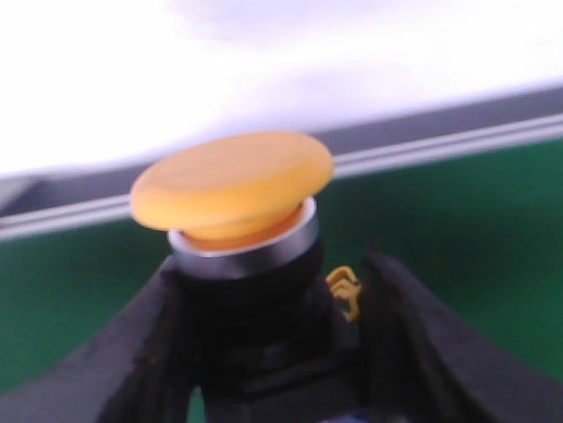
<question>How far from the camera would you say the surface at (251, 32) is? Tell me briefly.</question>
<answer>The surface at (251, 32) appears at a camera distance of 0.212 m.</answer>
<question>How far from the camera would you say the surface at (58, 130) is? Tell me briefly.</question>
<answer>The surface at (58, 130) appears at a camera distance of 0.220 m.</answer>
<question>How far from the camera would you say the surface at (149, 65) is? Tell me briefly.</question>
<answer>The surface at (149, 65) appears at a camera distance of 0.212 m.</answer>
